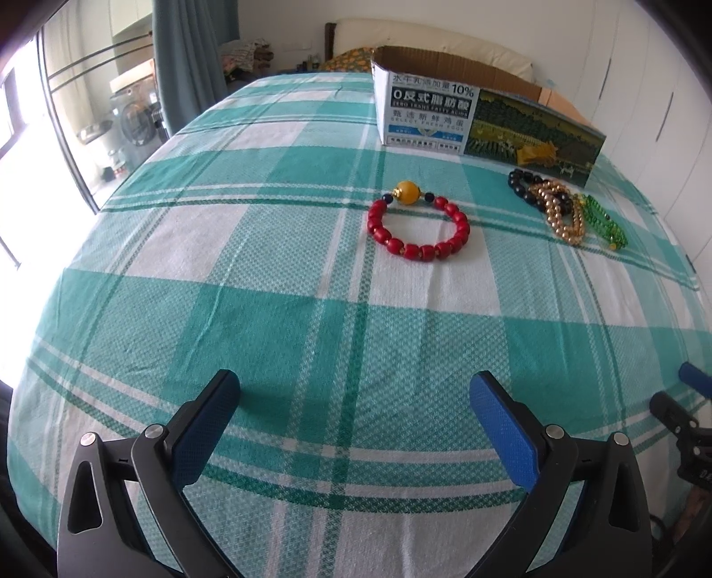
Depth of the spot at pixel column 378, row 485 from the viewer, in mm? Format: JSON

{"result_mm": 91}

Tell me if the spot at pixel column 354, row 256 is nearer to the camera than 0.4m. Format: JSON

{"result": true}

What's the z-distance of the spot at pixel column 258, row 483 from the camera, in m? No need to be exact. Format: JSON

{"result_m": 0.09}

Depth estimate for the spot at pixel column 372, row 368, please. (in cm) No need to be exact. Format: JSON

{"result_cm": 12}

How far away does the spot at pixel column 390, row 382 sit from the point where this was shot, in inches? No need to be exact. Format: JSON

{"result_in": 5}

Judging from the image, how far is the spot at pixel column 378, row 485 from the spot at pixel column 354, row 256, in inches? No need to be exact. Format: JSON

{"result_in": 5}

